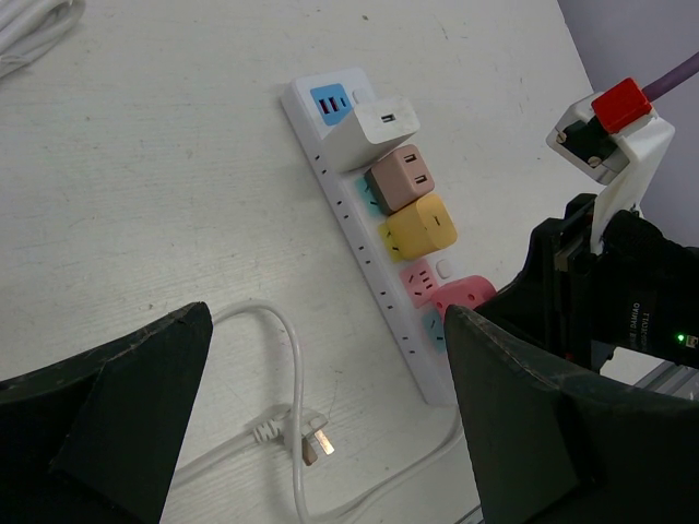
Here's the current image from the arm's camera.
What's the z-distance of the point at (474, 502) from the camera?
around 37.4 cm
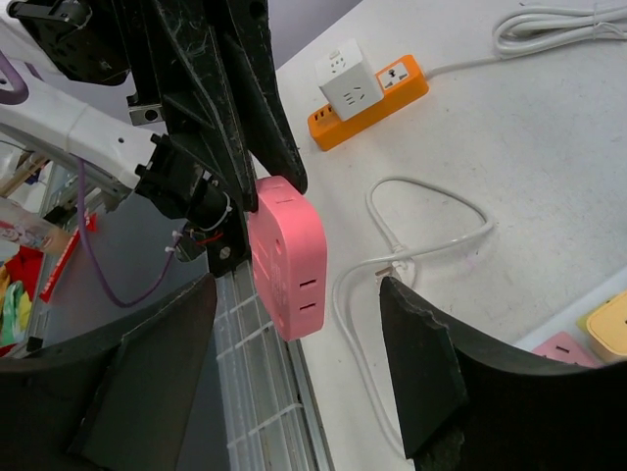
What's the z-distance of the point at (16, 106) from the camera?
around 39.4 cm
